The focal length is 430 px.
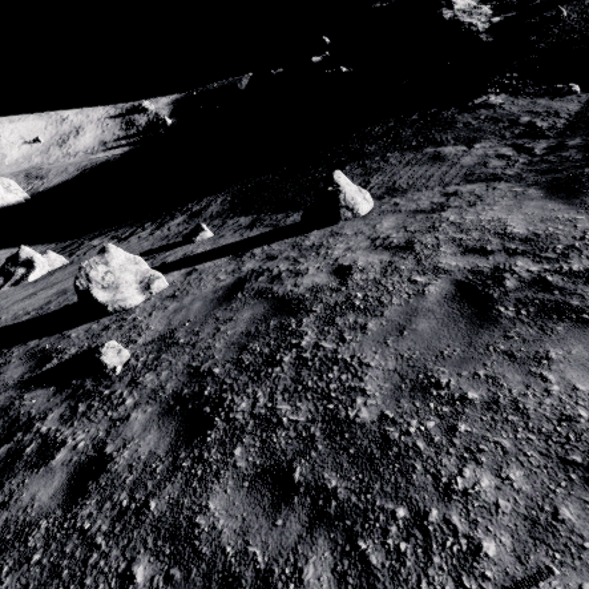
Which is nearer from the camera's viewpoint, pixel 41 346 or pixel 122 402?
pixel 122 402

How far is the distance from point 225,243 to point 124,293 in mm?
3435

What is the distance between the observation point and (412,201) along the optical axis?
9.59 meters

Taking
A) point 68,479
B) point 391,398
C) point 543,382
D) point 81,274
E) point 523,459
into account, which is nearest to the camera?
point 523,459

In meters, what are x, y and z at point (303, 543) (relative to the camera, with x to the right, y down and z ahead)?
(0.06, 1.55, 2.55)

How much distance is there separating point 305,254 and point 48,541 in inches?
226

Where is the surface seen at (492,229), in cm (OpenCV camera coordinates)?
(301, -98, 623)

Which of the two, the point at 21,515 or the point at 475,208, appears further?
the point at 475,208

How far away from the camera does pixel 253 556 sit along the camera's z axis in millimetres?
2605

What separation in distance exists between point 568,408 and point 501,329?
1143mm

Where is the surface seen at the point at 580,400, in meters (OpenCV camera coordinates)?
(2.00, 0.75, 2.73)

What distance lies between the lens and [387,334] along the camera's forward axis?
432cm

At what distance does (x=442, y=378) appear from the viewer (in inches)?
135

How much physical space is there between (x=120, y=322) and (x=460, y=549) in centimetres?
673

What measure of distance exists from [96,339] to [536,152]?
1059 cm

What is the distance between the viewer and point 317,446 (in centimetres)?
326

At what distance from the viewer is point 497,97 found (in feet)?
53.7

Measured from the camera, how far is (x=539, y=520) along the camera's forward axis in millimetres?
2126

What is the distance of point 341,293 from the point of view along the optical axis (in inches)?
222

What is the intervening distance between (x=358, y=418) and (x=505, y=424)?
1127mm

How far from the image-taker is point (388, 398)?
3.44 m

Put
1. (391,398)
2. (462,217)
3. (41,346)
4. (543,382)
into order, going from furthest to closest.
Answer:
(41,346) > (462,217) > (391,398) > (543,382)
